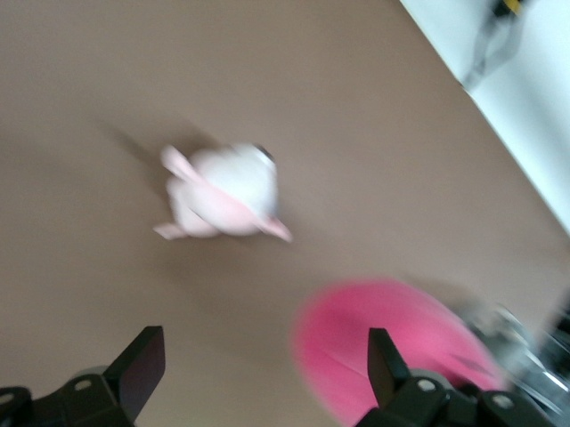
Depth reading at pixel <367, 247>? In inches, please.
About 27.4 in.
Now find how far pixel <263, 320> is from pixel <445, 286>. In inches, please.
About 18.1 in.
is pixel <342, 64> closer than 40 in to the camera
Yes.
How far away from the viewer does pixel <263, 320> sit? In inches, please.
About 25.2 in.
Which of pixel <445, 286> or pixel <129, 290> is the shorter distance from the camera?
Pixel <129, 290>.
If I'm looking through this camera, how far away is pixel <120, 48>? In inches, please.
About 17.7 in.
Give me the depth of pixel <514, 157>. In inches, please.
About 31.5 in.
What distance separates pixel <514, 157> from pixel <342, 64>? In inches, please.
About 19.9 in.
